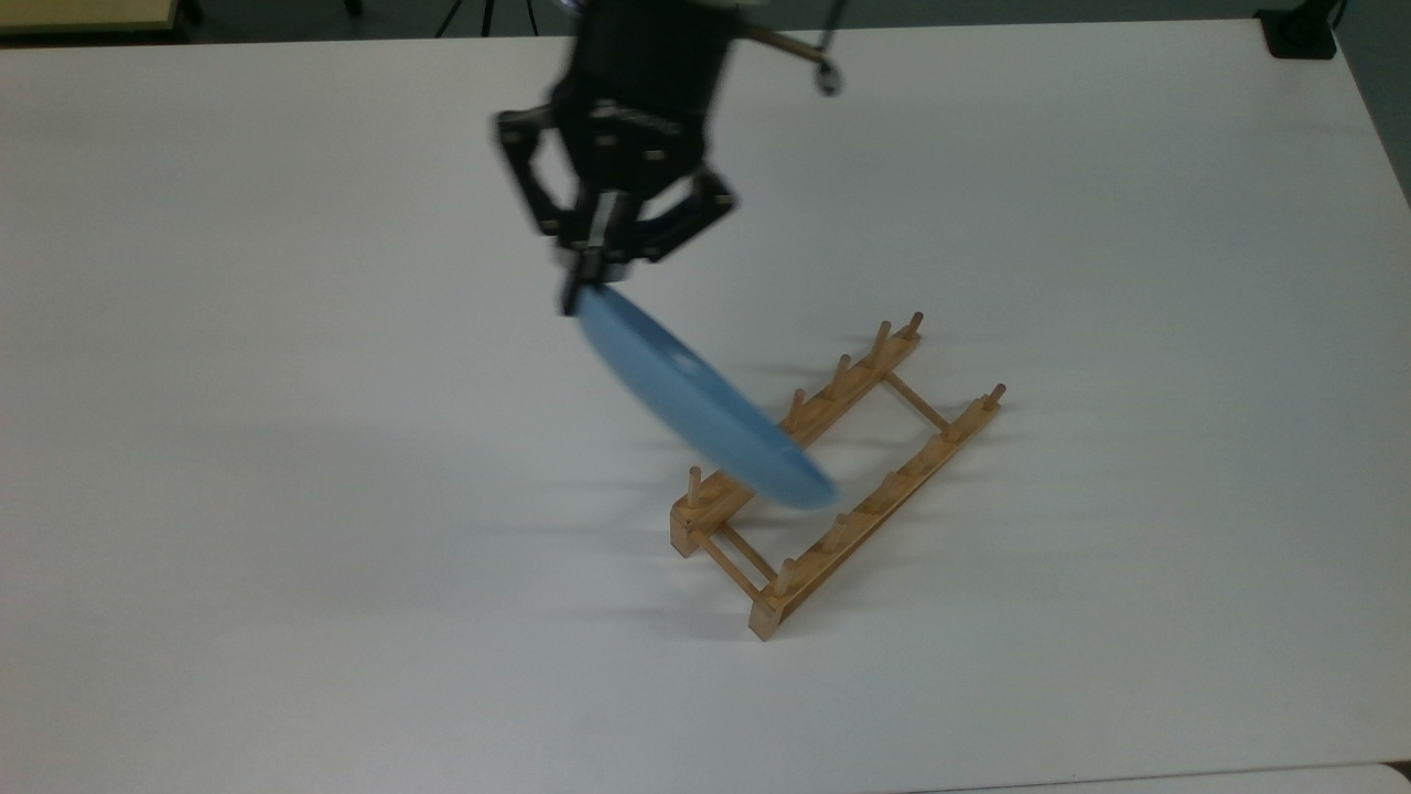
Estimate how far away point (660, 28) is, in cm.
43.5
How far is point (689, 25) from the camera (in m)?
0.436
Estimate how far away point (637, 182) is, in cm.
48.8
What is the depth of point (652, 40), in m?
0.437
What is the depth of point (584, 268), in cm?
52.2
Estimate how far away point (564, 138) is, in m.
0.476
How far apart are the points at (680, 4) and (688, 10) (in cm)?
0.4
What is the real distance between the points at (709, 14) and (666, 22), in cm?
2.0
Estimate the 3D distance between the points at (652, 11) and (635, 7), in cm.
0.8
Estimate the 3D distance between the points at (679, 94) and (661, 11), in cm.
3.7
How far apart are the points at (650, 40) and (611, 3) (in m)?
0.024
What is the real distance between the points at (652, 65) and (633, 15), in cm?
2.2
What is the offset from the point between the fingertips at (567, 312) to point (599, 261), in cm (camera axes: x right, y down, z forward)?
2.0, -2.5, -2.0
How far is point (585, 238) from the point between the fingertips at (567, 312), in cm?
4.9
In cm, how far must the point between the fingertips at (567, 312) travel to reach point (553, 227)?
5.5
